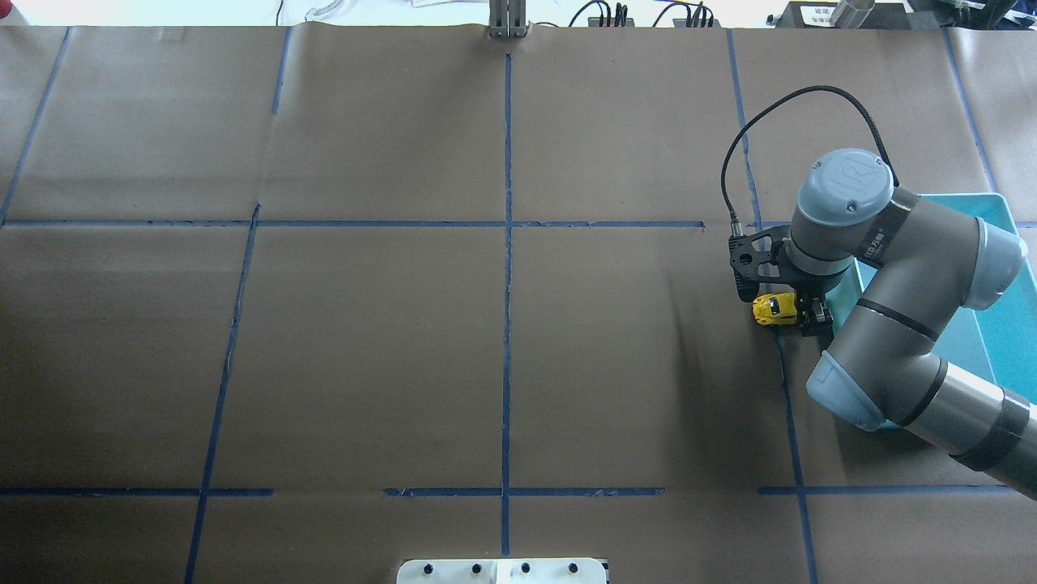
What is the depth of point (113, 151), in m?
0.94
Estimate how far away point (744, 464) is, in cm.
77.0
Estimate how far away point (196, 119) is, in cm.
96.7
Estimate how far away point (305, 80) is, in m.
0.98
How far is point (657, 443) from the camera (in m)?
0.79
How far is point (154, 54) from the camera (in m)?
1.01
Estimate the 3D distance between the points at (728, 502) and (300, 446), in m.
0.58
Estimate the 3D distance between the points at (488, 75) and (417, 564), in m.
0.78
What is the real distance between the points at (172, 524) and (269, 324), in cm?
28.3
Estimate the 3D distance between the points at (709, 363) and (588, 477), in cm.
24.1
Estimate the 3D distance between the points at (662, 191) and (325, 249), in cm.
54.7
